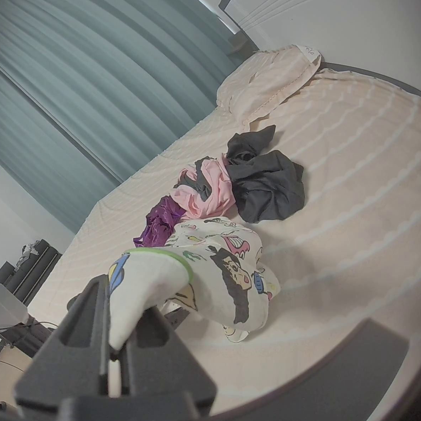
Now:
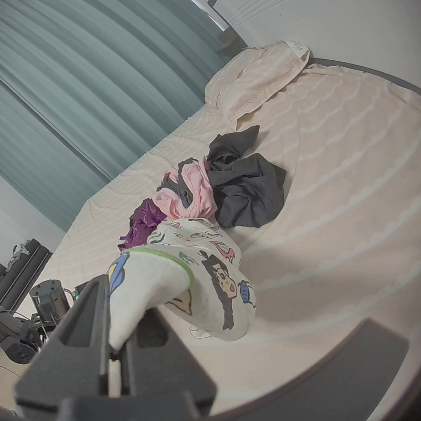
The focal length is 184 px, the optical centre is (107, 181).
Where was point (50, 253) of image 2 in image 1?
[59, 253]
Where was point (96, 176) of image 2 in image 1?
[106, 178]
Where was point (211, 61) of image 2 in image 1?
[222, 64]
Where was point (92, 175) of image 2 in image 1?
[103, 177]
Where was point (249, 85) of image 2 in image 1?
[262, 89]
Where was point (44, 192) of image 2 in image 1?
[55, 193]
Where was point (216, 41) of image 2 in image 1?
[227, 44]
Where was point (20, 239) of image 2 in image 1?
[29, 240]
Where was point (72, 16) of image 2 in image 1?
[84, 19]
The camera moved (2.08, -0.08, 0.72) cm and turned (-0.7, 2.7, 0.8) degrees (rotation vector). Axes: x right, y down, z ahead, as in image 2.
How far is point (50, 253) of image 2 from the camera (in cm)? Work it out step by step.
Same point in image 1: (59, 253)
Lens distortion: small
Without the rotation = (59, 253) rotated by (0.7, -2.7, -0.8) degrees = (51, 252)
Disparity in x = 51 - 50 = 1 px, too small to triangulate
Depth ~ 281.3 cm
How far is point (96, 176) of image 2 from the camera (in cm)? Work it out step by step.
Same point in image 1: (106, 178)
Lens distortion: small
Without the rotation = (106, 178) rotated by (0.7, -2.7, -0.8) degrees = (97, 176)
Disparity in x = 97 - 96 = 1 px, too small to triangulate
Depth ~ 212.6 cm
